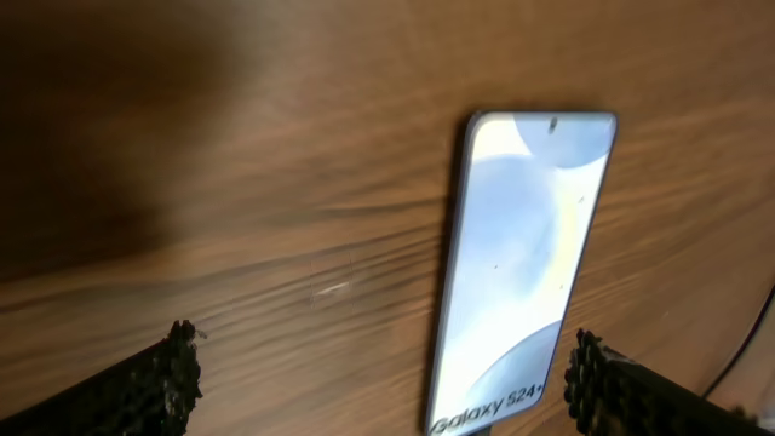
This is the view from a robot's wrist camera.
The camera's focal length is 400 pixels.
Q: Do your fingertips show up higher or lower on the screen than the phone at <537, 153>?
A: lower
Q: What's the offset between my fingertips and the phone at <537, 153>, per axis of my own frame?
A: 2.2 in right, 1.2 in up, 2.9 in forward
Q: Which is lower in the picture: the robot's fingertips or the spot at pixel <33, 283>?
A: the robot's fingertips
